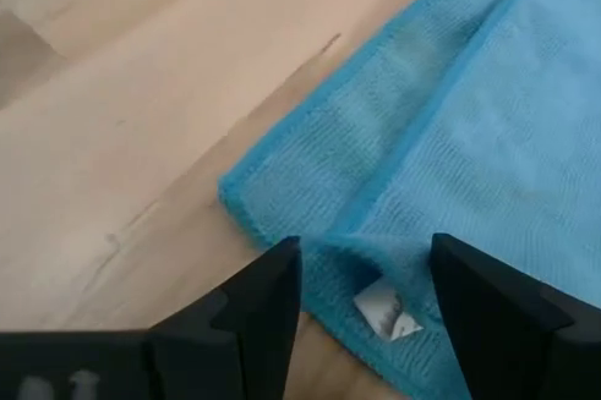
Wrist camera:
Tell me how to nudge the arm so it's aiming right at the small white tag at (380, 308). (in cm)
Answer: Right: 0.5cm / down: 1.9cm
